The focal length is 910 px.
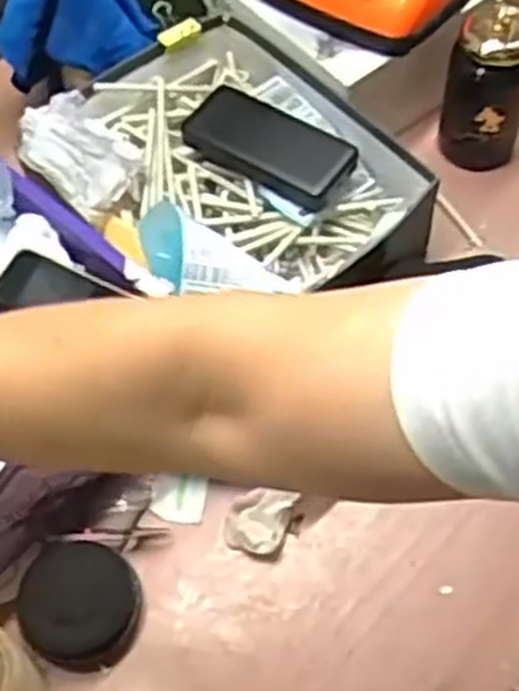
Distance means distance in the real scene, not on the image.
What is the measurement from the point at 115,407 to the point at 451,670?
40.6 cm

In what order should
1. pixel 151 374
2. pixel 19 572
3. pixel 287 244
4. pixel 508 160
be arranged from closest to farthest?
pixel 151 374, pixel 19 572, pixel 287 244, pixel 508 160

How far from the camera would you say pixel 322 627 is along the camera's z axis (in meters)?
0.684

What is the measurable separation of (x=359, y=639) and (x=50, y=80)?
24.33 inches

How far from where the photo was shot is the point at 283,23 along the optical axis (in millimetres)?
888

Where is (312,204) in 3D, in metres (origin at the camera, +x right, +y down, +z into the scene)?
(0.047, -0.122, 0.814)

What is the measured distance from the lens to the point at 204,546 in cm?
73.4

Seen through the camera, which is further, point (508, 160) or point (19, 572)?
point (508, 160)

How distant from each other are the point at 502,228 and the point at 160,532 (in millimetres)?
428

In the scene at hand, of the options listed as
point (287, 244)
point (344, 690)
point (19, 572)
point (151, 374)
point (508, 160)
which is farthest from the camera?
point (508, 160)

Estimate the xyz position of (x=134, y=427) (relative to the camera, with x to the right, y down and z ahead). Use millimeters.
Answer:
(-53, 35, 390)

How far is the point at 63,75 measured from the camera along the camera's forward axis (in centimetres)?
92.1

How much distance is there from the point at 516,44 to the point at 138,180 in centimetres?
35.6

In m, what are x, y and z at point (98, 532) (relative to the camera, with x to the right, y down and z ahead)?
(-0.130, 0.151, 0.731)

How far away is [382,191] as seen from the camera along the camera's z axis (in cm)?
84.7

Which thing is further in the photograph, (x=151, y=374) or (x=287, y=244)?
(x=287, y=244)

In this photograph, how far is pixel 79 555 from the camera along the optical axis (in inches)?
27.15

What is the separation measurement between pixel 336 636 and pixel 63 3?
603 mm

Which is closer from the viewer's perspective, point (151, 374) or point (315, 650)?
point (151, 374)

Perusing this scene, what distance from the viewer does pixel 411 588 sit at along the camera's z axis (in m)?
0.696

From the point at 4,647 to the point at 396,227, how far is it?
1.481 feet

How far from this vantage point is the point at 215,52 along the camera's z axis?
0.930m

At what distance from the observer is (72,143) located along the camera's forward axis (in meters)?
0.821
